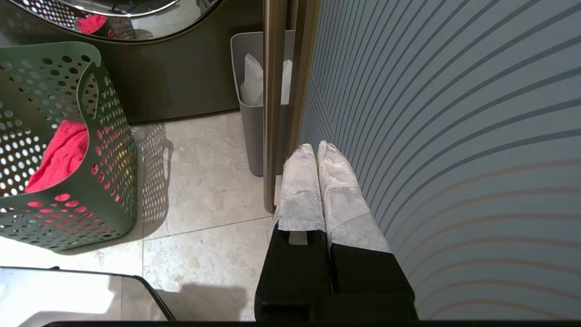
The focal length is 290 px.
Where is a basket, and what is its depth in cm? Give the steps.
Location: (109, 149)
Edges: (68, 42), (68, 250)
Size in the image = 250 − 42 = 208 px
Physical size ≈ 47.3 cm
Depth = focal length × physical size ÷ size in the image = 290 × 47.3 ÷ 208 = 65.9 cm
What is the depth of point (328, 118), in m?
0.388
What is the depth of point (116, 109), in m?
0.677
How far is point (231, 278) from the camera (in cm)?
69.1
